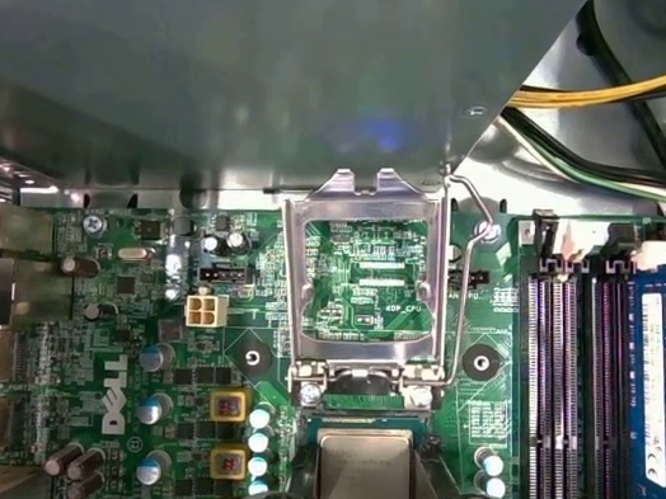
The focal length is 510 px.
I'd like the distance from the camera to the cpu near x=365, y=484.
15.2 centimeters

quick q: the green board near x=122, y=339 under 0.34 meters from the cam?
yes

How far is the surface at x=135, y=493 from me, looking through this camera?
16.2 centimeters

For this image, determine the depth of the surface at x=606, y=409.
15.4 centimeters

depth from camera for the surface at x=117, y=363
16.7 centimeters

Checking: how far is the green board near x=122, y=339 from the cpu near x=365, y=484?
9.2 centimeters

